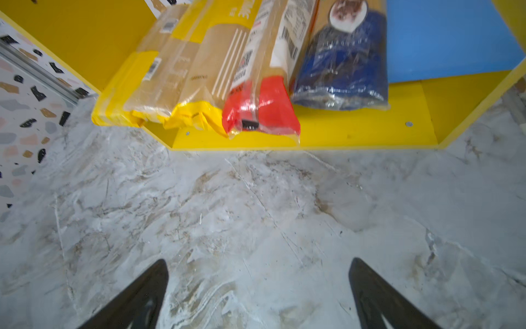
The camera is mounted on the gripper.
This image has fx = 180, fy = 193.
[INFO] fingertip line-up move for the red pack at column 262, row 108: Right 5 millimetres, then up 54 millimetres
[INFO] the red pack at column 262, row 108 distance to camera: 165 millimetres
